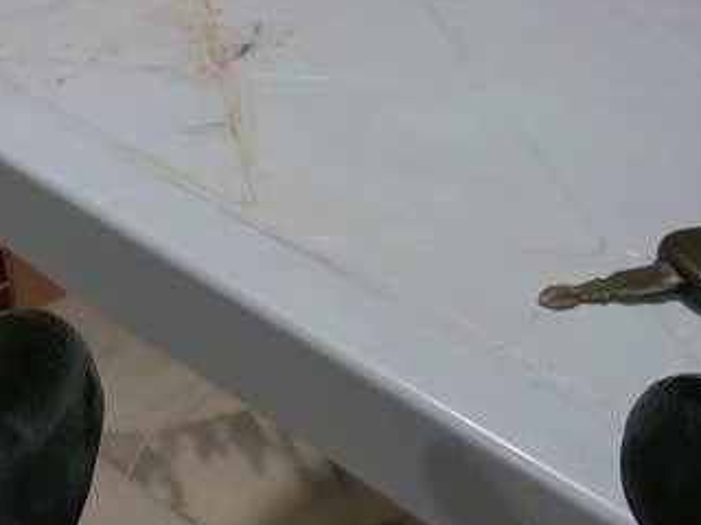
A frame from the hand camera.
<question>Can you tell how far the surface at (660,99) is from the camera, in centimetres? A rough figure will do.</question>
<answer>~38 cm</answer>
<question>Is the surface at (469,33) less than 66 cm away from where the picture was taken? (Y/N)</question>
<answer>Y</answer>
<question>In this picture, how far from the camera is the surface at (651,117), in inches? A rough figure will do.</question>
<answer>~14 in</answer>
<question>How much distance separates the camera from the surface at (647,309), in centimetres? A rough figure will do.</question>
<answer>~26 cm</answer>
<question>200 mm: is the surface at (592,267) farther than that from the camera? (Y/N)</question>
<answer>Y</answer>
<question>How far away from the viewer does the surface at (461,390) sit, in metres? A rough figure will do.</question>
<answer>~0.22 m</answer>
